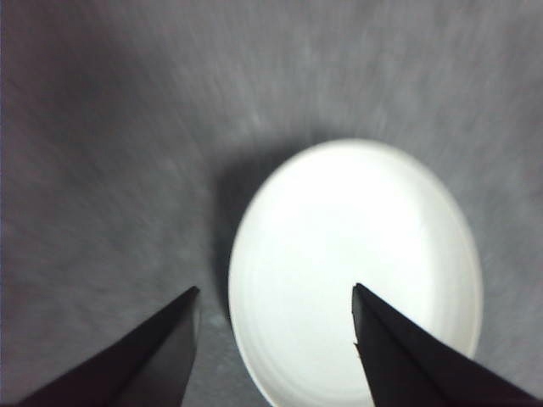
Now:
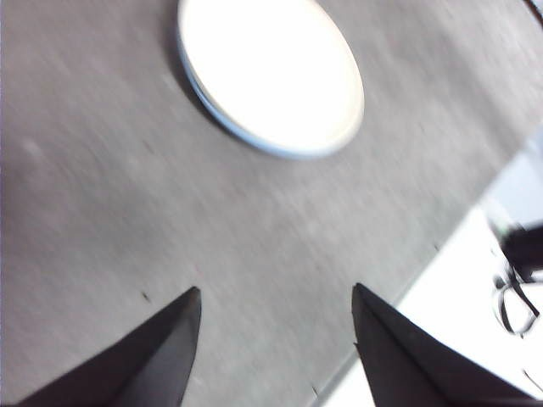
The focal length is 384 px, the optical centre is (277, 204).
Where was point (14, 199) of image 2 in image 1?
out of view
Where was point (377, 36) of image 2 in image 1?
[513, 180]
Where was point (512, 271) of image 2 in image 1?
out of view
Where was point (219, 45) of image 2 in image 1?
[285, 255]
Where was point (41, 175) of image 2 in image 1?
out of view
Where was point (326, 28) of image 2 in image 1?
[438, 201]
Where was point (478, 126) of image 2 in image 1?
out of view
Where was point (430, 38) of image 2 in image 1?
out of view
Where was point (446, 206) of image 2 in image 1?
out of view
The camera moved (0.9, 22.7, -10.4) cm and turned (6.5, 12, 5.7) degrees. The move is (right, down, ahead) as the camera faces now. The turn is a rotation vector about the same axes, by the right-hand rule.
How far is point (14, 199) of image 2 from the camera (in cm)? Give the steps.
Match in image 1: out of view, so can't triangulate
Depth by eye: about 26.1 cm
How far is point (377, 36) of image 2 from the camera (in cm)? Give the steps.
Match in image 1: (513, 180)
Lens distortion: small
Corrected for the turn = (513, 180) rotated by (-6.5, -12, -5.7) degrees = (412, 207)
Disparity in y = 207 - 36 = 171 px
Pixels from centre = 207 - 204 = 3 px
Depth = (focal length * move down - pixels from centre * move ahead) / disparity = (384 * 22.7 - 3 * (-10.4)) / 171 = (8716.8 - (-31.2)) / 171 = 8748 / 171 = 51.2 cm
